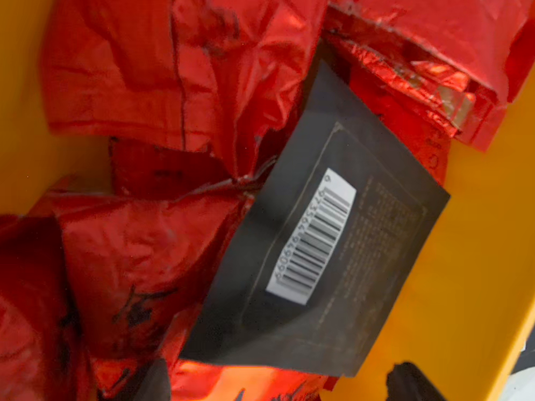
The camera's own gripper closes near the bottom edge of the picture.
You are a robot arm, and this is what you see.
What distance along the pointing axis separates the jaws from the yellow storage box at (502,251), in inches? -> about 1.5 inches
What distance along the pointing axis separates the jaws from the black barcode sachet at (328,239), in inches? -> about 0.8 inches
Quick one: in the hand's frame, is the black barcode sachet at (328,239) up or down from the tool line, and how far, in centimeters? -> up: 2.8 centimeters
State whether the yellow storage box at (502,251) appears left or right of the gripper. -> right
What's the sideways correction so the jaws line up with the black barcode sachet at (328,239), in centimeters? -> right: 1.3 centimeters
